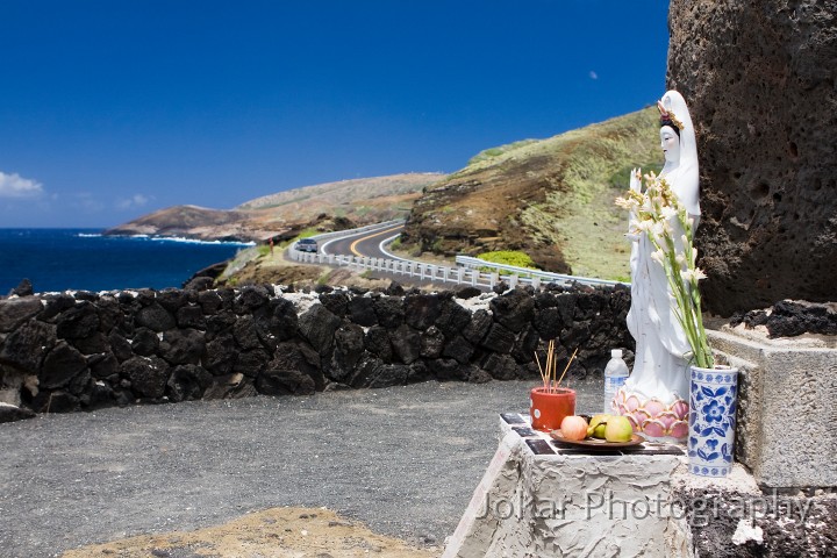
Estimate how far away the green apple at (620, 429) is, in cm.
422.7
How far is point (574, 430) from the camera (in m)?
4.270
